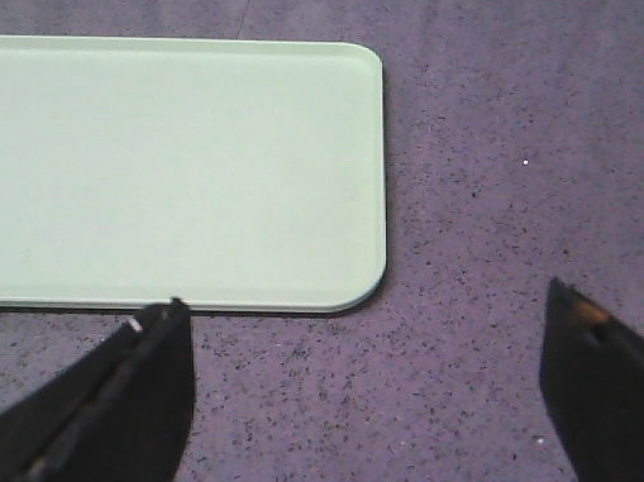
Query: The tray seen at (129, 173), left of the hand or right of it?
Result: left
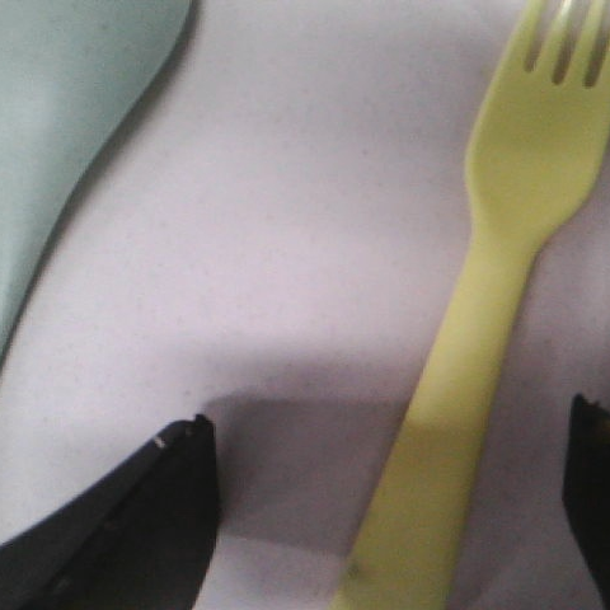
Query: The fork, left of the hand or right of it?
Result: right
